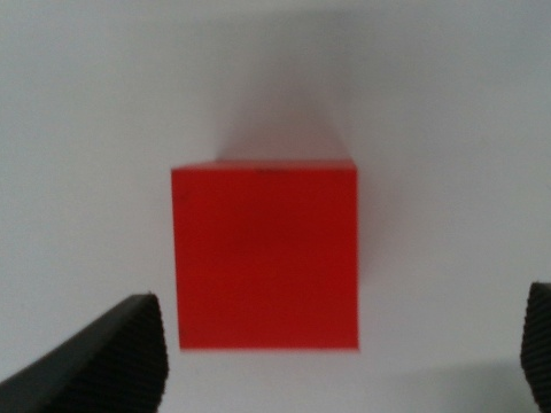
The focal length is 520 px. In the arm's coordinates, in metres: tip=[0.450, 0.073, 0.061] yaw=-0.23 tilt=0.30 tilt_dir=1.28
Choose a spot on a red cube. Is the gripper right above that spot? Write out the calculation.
Red cube: at (265, 211)
Where the gripper would land: (346, 328)
Gap right in the picture: about -0.020 m
Gap up in the picture: about 0.030 m
Picture right, in the arm's axes = (cos(yaw), sin(yaw)) = (cos(-0.23), sin(-0.23)) = (0.974, -0.228)
Picture up, in the arm's axes = (-sin(yaw), cos(yaw)) = (0.228, 0.974)
Move = gap right * picture right + gap up * picture up = -0.020 * (0.974, -0.228) + 0.030 * (0.228, 0.974) = (-0.013, 0.034) m
Goal = tip + move = (0.450, 0.073) + (-0.013, 0.034) = (0.437, 0.107) m
Distance to move = sqrt((-0.013)^2 + 0.034^2) = 0.036 m
Lined up (within 0.02 m)? 0.036 >= 0.02, so no
